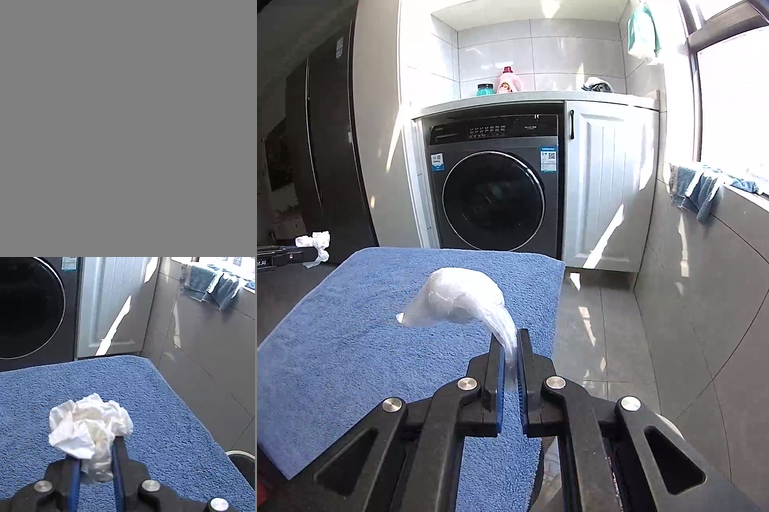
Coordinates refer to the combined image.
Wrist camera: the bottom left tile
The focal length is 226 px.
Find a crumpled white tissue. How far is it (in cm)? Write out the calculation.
Location: (89, 426)
Endpoints: (49, 417), (112, 445)
Size in pixels = sqrt((112 - 49)**2 + (445 - 417)**2) = 69 px
True size ~ 3.8 cm
Depth = focal length * true size / size in pixels = 226 * 3.8 / 69 = 12.4 cm
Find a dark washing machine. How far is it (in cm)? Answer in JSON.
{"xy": [8, 298], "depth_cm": 82.6}
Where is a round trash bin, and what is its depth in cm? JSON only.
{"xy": [253, 476], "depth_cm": 57.0}
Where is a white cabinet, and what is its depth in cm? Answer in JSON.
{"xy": [119, 283], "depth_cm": 101.2}
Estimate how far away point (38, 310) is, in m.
0.908
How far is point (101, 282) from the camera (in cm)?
98.2
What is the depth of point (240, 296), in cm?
63.9
